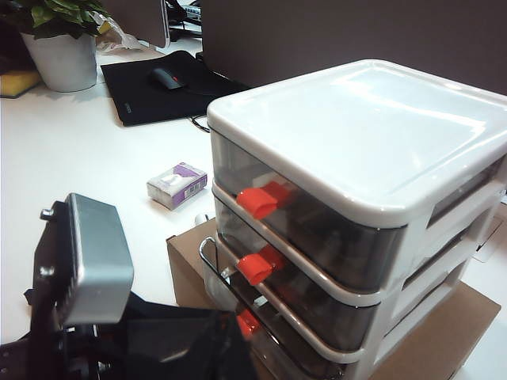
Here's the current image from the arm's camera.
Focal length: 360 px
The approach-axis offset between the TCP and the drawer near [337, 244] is 7 cm.
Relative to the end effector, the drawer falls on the right.
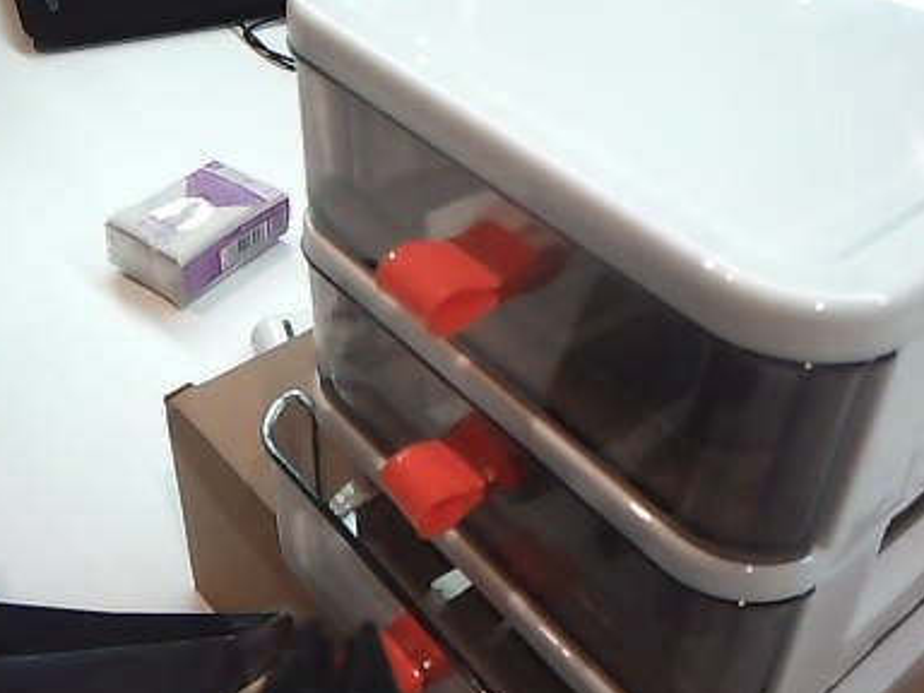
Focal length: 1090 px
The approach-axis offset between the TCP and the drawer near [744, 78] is 11 cm.
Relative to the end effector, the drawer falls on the right.
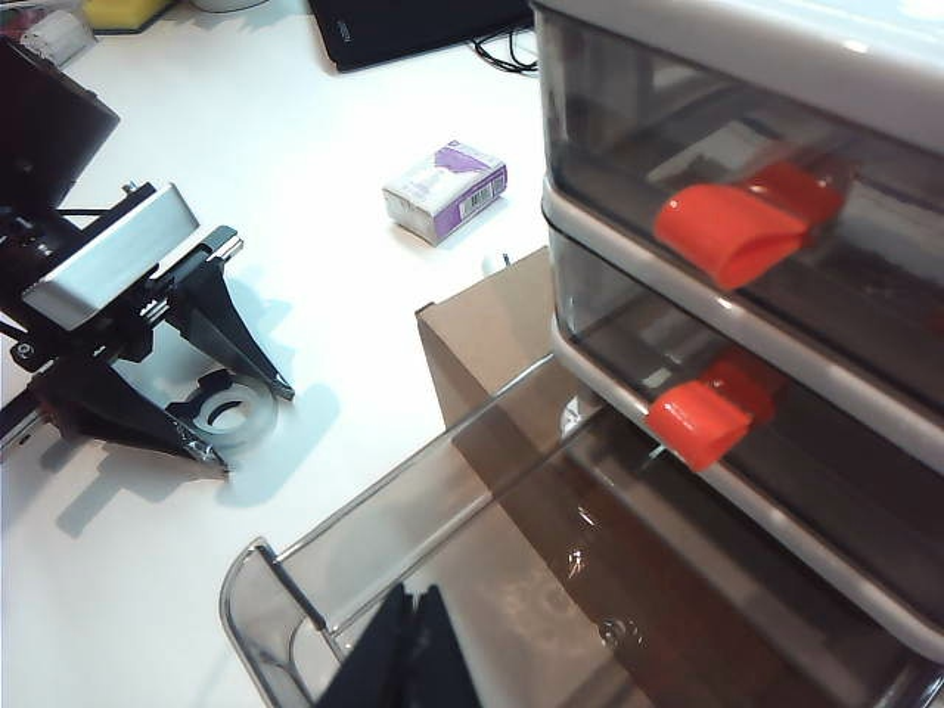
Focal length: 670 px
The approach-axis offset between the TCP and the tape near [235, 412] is 24 cm.
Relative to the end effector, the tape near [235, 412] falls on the left.
